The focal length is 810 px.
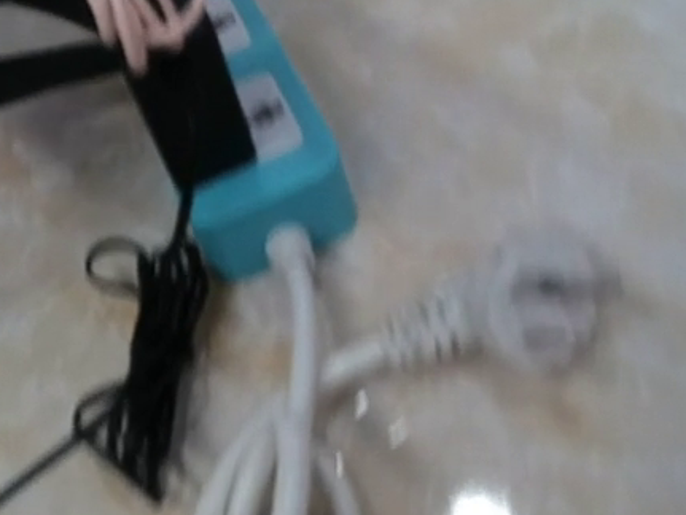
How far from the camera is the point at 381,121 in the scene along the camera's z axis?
0.889 feet

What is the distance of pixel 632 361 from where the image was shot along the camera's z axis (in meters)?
0.210

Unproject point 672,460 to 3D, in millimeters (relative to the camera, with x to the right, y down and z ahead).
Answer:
(83, 51, 194)

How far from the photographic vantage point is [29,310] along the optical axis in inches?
9.98

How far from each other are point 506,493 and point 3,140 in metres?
0.228

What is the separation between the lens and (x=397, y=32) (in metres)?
0.293

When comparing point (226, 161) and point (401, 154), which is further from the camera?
point (401, 154)

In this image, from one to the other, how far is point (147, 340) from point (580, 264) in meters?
0.122

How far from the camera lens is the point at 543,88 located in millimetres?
267

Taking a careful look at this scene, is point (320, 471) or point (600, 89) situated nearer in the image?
point (320, 471)

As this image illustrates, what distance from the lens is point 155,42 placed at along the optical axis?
181 mm

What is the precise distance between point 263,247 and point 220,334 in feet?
0.094

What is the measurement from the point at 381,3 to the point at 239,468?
0.188 meters

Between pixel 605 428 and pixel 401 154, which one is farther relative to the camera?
pixel 401 154

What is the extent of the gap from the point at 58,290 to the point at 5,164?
0.069 meters

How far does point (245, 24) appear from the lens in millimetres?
266

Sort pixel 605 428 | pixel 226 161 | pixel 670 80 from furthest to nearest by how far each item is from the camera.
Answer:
1. pixel 670 80
2. pixel 226 161
3. pixel 605 428

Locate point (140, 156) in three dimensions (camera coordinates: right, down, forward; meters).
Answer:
(-0.072, -0.036, 0.282)

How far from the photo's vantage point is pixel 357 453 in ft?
0.688

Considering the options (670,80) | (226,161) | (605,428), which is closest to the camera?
(605,428)

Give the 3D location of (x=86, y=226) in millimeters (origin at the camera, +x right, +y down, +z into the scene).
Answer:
(-87, -10, 269)

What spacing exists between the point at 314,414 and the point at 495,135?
0.360 feet

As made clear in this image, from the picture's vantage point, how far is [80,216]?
0.892 ft
